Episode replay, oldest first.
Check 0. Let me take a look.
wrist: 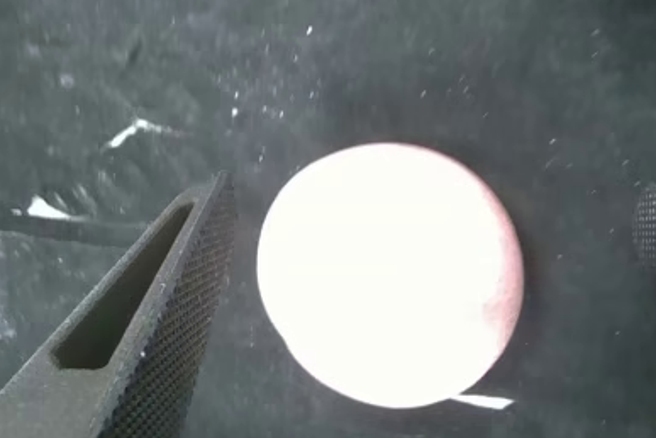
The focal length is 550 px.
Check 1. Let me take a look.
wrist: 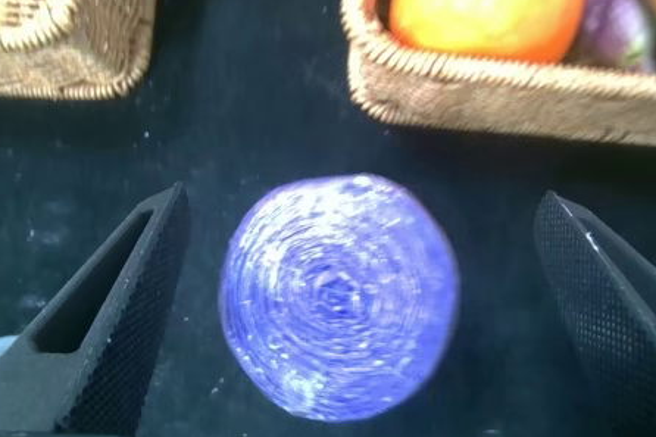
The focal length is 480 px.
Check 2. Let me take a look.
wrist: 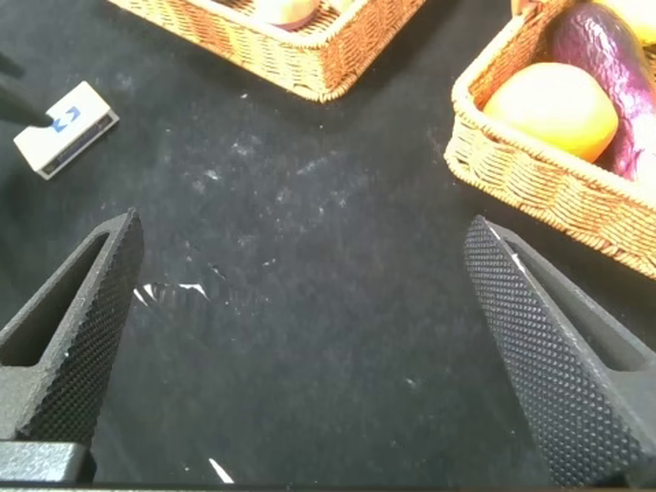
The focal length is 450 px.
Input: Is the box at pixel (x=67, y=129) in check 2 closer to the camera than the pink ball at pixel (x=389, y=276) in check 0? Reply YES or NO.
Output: NO
